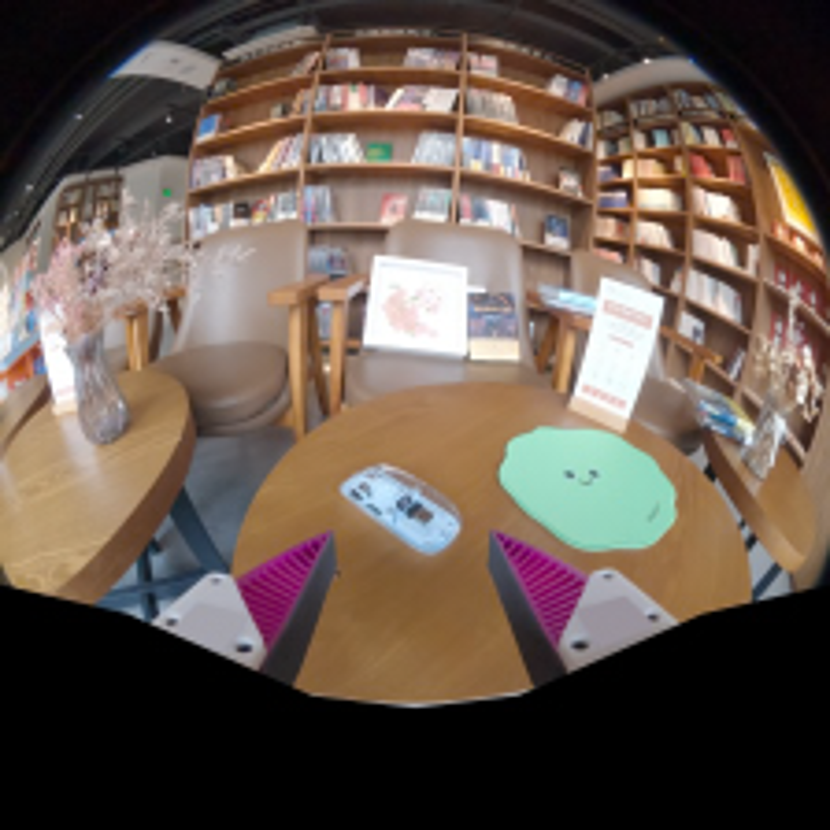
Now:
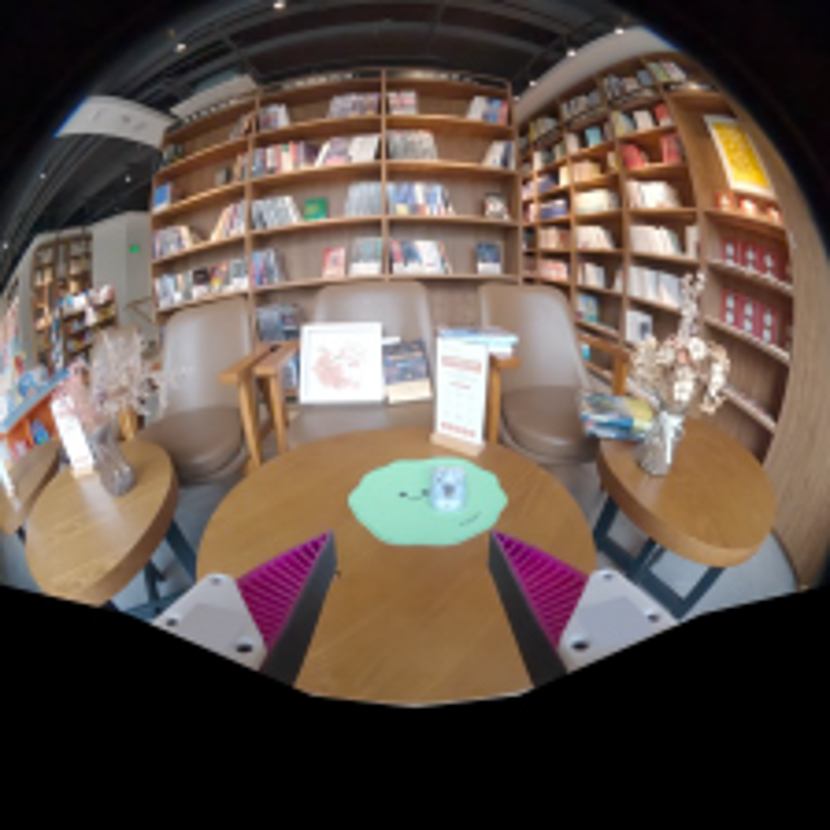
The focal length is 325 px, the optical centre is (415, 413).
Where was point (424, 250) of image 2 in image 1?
[494, 210]
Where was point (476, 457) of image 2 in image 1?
[624, 433]
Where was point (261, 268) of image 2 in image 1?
[312, 205]
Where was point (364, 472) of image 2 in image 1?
[508, 438]
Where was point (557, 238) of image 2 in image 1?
[615, 229]
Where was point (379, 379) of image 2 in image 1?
[462, 330]
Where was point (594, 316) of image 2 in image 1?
hidden
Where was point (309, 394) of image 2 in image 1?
[375, 336]
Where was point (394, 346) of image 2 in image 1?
[480, 296]
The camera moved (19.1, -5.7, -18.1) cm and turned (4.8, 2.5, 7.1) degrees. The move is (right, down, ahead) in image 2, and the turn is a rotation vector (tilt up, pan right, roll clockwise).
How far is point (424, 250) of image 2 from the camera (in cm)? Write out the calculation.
Match in image 1: (494, 210)
Lens distortion: too large to triangulate
Depth by eye ≈ 184.2 cm
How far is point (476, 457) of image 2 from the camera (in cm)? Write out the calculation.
Match in image 1: (624, 433)
Lens distortion: too large to triangulate
Depth by eye ≈ 62.4 cm
